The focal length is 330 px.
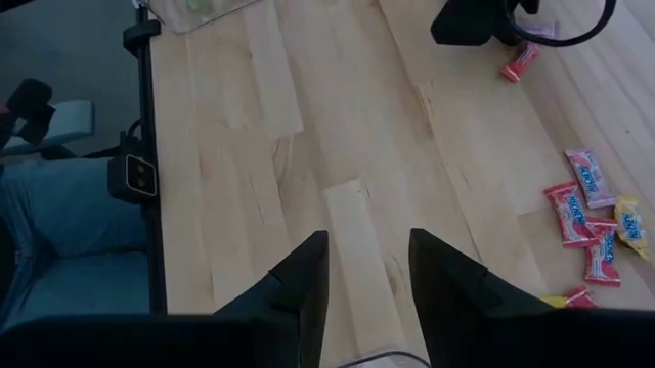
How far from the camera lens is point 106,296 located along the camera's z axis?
59.7 centimetres

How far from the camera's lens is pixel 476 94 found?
0.377 meters

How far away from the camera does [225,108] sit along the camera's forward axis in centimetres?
43.4

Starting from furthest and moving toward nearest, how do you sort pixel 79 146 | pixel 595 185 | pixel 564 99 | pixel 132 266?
pixel 79 146, pixel 132 266, pixel 564 99, pixel 595 185

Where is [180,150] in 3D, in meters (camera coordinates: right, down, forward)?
(-0.190, -0.045, 0.426)

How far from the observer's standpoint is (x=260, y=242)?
36.9 cm

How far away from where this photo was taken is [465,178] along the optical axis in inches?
13.78

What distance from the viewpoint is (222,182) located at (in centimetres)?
40.0

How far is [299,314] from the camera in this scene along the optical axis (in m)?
0.061

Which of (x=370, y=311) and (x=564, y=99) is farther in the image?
(x=564, y=99)

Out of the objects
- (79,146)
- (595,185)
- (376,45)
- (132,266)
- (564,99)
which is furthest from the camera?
(79,146)

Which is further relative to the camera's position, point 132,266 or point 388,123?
point 132,266

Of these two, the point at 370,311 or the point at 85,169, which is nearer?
the point at 370,311

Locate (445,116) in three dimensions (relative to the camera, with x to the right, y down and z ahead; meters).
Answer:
(0.132, -0.079, 0.375)

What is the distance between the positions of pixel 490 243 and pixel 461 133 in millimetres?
122

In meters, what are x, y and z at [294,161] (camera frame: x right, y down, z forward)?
(-0.041, -0.029, 0.393)

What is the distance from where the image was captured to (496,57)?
0.386 m

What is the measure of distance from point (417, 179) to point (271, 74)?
0.768ft

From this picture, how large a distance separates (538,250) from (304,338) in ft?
1.064

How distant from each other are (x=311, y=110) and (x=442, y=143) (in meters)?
0.159

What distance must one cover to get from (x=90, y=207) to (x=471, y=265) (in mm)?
758

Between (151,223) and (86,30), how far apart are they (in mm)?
1626

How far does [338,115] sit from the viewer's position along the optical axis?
0.400m
